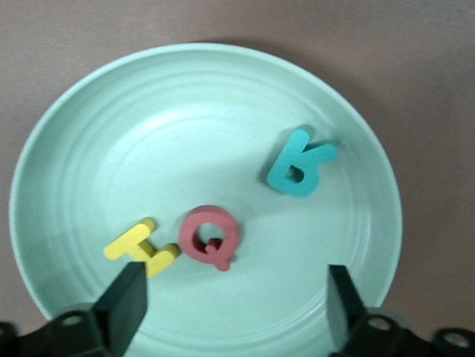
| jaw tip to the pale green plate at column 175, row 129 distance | 8.8cm |
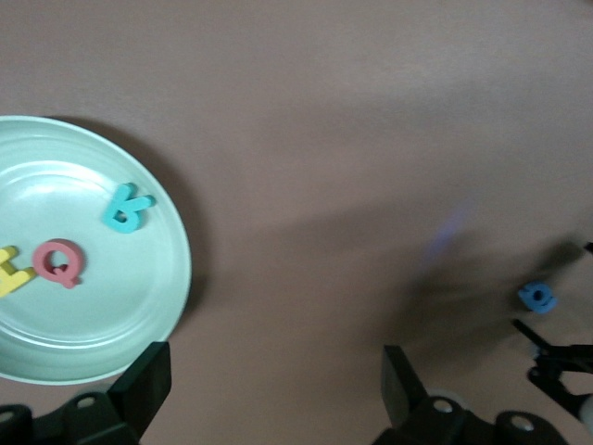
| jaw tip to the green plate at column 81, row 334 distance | 20.9cm |
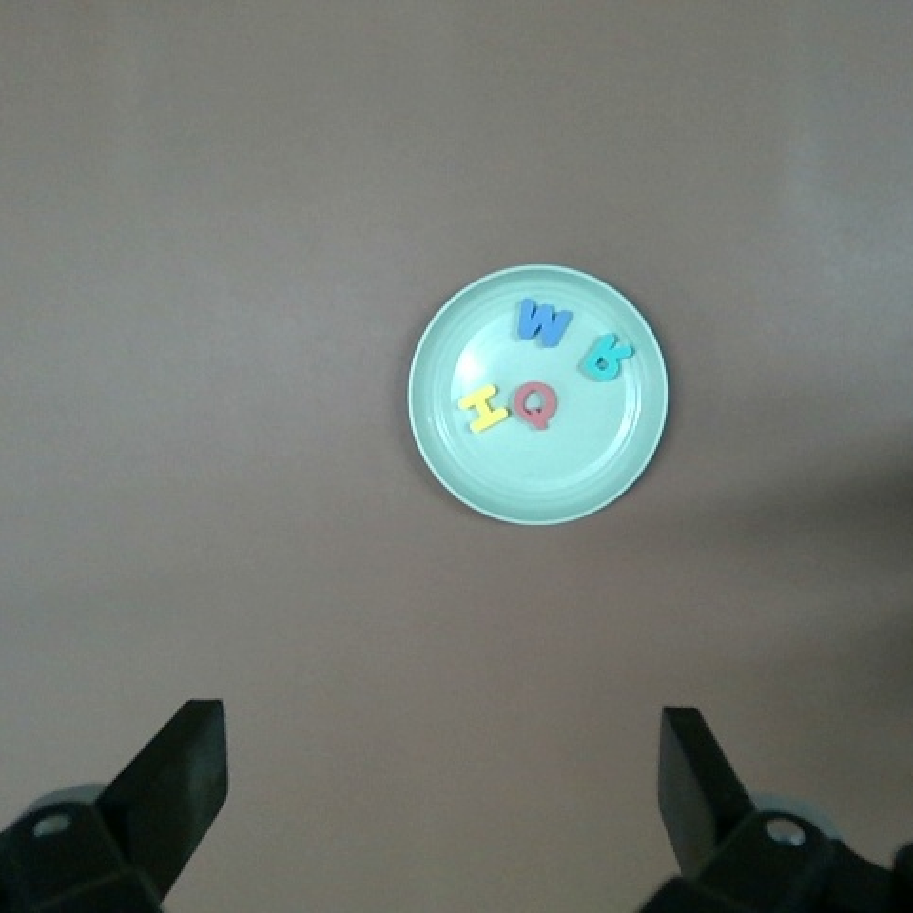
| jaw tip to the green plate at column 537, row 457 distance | 43.7cm |
